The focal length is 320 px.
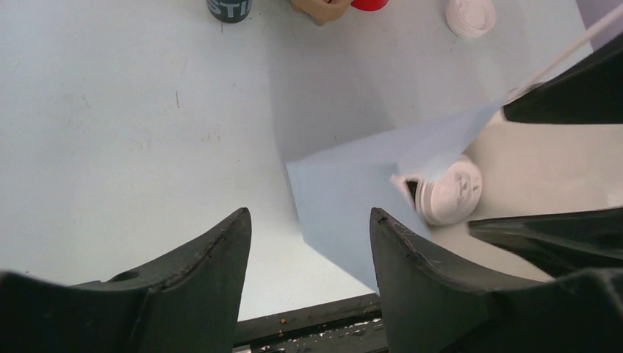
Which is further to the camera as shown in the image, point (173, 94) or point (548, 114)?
point (173, 94)

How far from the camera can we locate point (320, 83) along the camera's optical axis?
513 mm

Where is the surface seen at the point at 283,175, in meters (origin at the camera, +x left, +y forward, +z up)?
(0.043, 0.467, 0.003)

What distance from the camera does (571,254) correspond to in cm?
14.7

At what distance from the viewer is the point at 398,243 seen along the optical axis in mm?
99

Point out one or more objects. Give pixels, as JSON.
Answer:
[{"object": "paper bag", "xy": [353, 198]}]

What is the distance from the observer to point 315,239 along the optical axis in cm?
41.7

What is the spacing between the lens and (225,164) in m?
0.450

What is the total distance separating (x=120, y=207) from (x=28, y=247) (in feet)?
0.353

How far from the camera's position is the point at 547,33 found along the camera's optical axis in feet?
2.182

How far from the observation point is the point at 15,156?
39.2cm

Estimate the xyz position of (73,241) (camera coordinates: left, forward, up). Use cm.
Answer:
(29.8, 38.7, -7.9)

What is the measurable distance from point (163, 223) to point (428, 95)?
475 millimetres

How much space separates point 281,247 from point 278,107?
0.210 m

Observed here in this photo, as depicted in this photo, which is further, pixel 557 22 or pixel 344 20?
pixel 557 22

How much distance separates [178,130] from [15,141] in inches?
7.65

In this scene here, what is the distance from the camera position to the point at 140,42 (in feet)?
1.505

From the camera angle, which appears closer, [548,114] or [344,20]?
[548,114]
